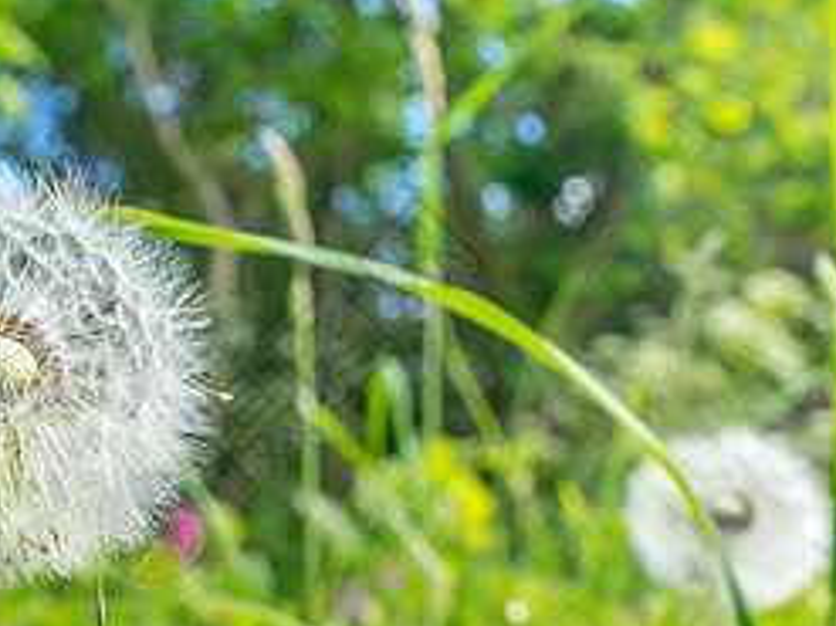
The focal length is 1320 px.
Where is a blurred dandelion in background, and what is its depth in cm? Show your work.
Location: (742, 516)
Edges: (627, 502), (827, 529)
Size in pixels = sqrt((827 - 627)^2 + (529 - 502)^2) = 202 px
Actual size ≈ 5.1 cm
Distance from the camera = focal length * actual size / size in pixels = 1320 * 5.1 / 202 = 33.3 cm
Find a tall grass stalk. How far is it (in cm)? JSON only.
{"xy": [431, 350], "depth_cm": 35.1}
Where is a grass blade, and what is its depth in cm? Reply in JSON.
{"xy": [604, 404], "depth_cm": 16.6}
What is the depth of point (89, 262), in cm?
16.4
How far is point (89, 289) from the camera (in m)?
0.16
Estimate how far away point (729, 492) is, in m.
0.33
